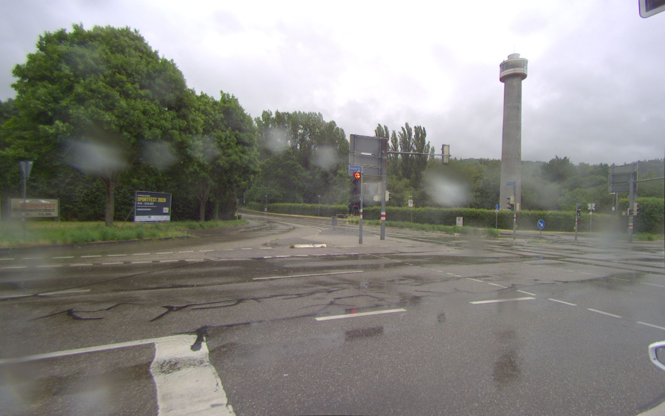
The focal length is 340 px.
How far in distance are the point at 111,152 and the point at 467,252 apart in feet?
71.6

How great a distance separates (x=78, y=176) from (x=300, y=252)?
35.5 m

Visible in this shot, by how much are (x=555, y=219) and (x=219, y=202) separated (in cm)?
4401

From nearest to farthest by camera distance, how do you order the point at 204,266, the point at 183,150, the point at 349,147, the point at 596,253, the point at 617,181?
1. the point at 596,253
2. the point at 349,147
3. the point at 183,150
4. the point at 204,266
5. the point at 617,181

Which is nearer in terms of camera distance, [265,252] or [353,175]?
[265,252]

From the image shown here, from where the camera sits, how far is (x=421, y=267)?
947 cm

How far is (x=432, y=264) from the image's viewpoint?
10.2 m

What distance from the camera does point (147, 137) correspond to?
18.9 meters

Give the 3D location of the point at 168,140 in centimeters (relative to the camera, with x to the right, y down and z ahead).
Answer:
(-1007, -409, 2065)

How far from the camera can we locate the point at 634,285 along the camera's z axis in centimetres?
758

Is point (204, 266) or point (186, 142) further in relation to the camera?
point (204, 266)

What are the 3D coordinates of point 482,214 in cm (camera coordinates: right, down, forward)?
(2123, 55, 4902)

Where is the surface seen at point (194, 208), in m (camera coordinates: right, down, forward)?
(-17.18, -0.21, 41.80)

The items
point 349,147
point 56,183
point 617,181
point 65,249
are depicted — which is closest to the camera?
point 65,249

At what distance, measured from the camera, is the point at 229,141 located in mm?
28131

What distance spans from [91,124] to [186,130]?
20.4 ft

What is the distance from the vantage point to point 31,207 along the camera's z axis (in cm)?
1900

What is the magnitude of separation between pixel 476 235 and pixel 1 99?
50322mm

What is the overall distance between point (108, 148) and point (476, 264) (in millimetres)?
20329

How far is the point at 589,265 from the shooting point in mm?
10688

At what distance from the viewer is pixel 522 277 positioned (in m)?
8.19

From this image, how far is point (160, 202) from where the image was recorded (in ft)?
86.6

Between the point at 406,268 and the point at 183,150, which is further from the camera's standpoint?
the point at 183,150
